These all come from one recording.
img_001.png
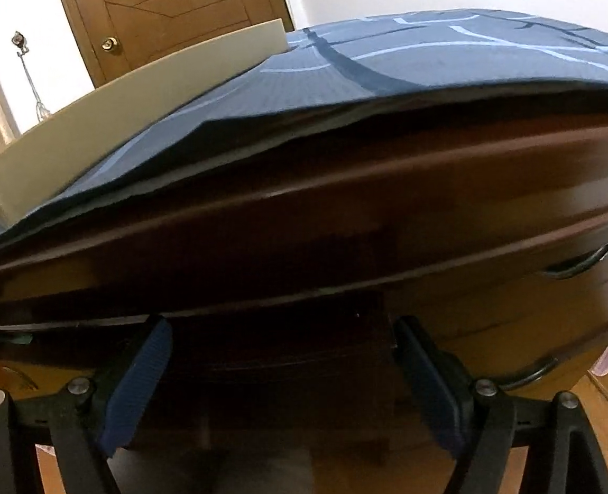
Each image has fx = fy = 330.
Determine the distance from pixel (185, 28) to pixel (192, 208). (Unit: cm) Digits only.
149

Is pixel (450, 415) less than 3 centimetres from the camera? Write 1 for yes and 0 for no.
0

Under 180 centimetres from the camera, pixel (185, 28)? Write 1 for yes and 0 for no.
1

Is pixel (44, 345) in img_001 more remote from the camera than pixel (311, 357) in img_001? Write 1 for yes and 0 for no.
1

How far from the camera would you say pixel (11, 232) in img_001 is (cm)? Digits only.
7

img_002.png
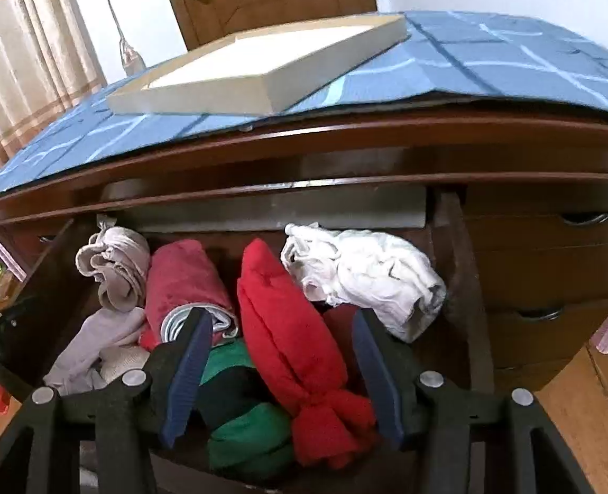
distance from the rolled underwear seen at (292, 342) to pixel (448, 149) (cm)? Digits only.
15

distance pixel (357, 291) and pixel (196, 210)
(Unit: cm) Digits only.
20

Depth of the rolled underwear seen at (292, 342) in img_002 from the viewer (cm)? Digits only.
17

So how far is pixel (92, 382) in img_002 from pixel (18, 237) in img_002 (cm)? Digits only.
46

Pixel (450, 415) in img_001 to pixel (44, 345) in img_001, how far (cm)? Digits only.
19

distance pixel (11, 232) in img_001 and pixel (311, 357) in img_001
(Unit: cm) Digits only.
11

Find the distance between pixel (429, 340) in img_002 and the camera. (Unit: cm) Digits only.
21

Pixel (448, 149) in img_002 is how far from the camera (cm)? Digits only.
19

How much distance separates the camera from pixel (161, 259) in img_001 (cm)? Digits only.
8

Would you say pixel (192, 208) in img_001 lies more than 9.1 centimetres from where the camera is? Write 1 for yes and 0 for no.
0

